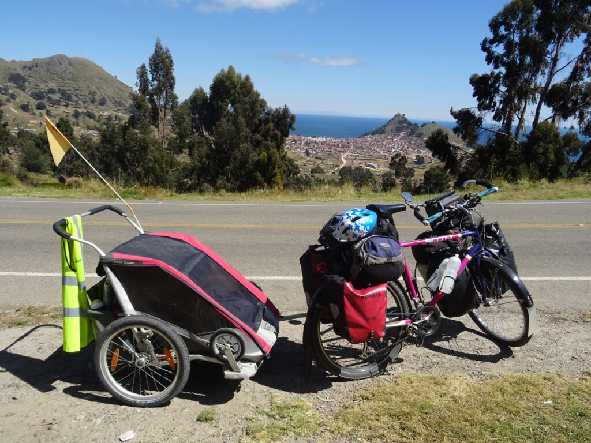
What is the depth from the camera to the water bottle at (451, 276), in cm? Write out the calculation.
Opposite edges: (452, 256), (448, 294)
True size across the view: about 34.2 cm
Apparent size = sqrt((452 - 448)^2 + (294 - 256)^2) = 38 px
Focal length: about 440 px
Distance from the camera = focal length * true size / apparent size = 440 * 34.2 / 38 = 396.0 cm
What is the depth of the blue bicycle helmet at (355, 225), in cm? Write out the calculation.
Opposite edges: (335, 225), (376, 225)
True size across the view: about 33.7 cm
Apparent size = 376 - 335 = 41 px
Distance from the camera = focal length * true size / apparent size = 440 * 33.7 / 41 = 361.7 cm
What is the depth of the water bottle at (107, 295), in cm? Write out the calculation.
Opposite edges: (107, 277), (106, 309)
True size across the view: about 26.0 cm
Apparent size = sqrt((107 - 106)^2 + (309 - 277)^2) = 32 px
Distance from the camera = focal length * true size / apparent size = 440 * 26.0 / 32 = 357.5 cm
